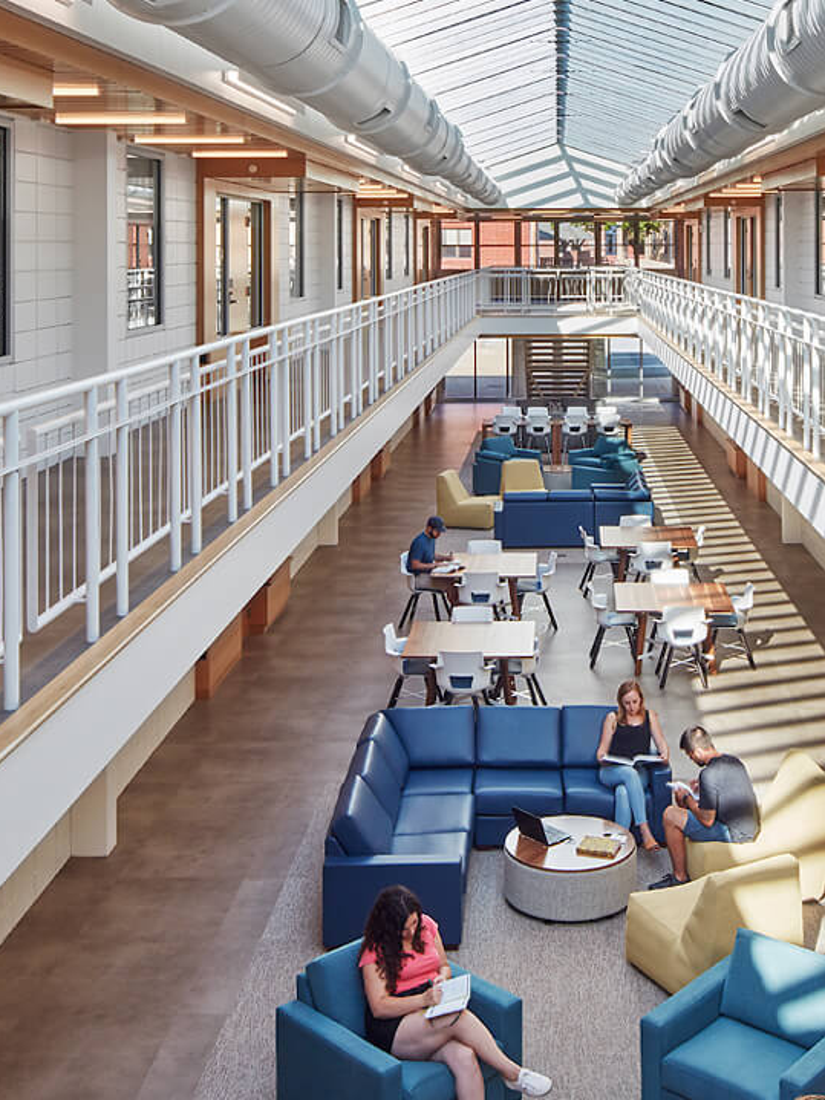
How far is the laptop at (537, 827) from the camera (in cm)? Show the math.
Opposite edges: (511, 814), (571, 840)
True size ≈ 41.2 cm
Size in the image = √((571 − 511)² + (840 − 814)²) = 65 px
Focal length ≈ 1550 px
Distance = focal length × true size ÷ size in the image = 1550 × 41.2 ÷ 65 = 982.5 cm
